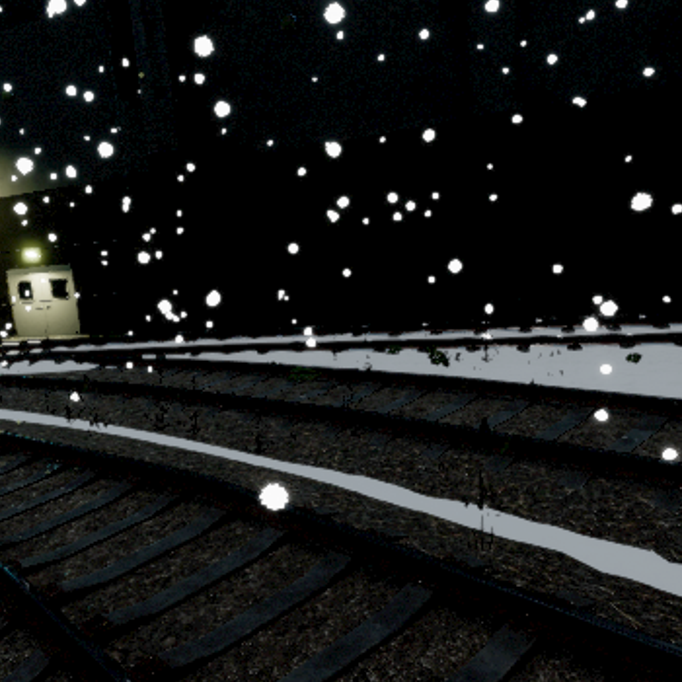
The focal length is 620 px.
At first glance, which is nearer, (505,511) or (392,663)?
(392,663)

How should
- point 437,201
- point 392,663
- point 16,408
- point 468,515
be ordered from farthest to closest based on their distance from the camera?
point 437,201 > point 16,408 > point 468,515 > point 392,663

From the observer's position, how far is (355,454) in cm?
731

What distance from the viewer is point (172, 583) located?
4.55 meters

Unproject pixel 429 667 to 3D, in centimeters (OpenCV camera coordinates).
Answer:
(48, 189, 364)

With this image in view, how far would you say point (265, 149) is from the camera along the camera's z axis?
58.5 feet

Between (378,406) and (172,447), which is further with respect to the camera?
(378,406)

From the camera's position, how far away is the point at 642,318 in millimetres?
14132

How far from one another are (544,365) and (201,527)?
796cm

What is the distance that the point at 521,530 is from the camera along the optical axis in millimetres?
5477

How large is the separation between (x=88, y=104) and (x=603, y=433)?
59.0 ft

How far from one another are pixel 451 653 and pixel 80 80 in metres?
20.2

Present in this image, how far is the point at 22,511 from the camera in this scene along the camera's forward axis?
232 inches

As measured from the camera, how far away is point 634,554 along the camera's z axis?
505 cm

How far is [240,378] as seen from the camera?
11.6m

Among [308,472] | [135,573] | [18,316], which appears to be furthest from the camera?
[18,316]

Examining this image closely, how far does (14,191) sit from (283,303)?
10.5 m

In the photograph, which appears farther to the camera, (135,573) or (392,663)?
(135,573)

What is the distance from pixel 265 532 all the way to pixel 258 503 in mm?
375

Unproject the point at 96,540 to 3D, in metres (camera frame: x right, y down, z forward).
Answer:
(-2.18, 1.78, 5.20)

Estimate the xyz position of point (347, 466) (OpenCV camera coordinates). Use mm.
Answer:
(29, 1429, 7058)

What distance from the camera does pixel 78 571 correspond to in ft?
15.5

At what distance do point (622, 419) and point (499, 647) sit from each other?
494 centimetres
